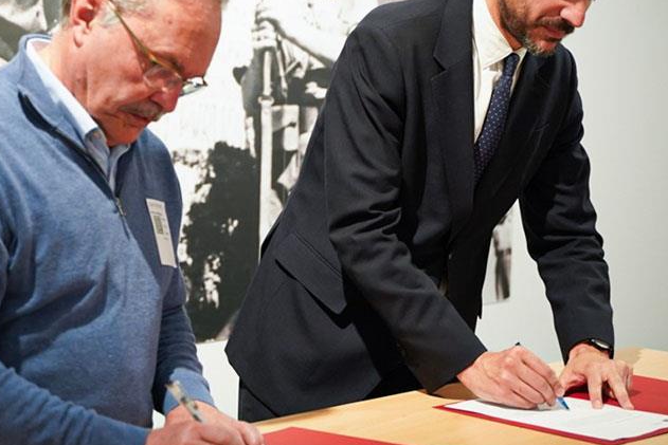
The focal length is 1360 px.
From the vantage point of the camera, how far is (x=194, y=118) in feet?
12.0

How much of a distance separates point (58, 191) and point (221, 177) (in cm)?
200

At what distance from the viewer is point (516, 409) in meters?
2.30

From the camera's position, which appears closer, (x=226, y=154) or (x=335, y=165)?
(x=335, y=165)

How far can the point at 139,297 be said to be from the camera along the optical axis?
186cm

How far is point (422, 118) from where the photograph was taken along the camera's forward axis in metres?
2.43

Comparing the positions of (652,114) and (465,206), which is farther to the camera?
(652,114)

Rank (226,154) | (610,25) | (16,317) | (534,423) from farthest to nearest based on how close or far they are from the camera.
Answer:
(610,25) → (226,154) → (534,423) → (16,317)

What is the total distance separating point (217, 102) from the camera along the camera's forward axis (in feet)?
12.2

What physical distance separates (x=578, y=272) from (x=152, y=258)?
1.10m

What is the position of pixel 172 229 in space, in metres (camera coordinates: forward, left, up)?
(2.02, 0.24, -0.01)

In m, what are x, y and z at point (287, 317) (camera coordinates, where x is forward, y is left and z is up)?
(2.47, 0.08, -0.17)

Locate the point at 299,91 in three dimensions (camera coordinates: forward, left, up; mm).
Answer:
(3939, 102, 383)

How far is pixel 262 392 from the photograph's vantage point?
2.50m

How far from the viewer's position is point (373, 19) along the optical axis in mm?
2466

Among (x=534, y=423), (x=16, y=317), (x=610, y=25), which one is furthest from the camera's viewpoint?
(x=610, y=25)

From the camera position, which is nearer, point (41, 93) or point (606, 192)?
point (41, 93)

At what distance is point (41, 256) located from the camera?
173cm

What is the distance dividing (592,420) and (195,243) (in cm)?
168

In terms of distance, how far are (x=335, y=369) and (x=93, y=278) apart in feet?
2.43

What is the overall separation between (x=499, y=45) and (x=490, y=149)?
0.63 feet

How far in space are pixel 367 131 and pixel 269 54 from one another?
152cm

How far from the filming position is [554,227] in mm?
2793
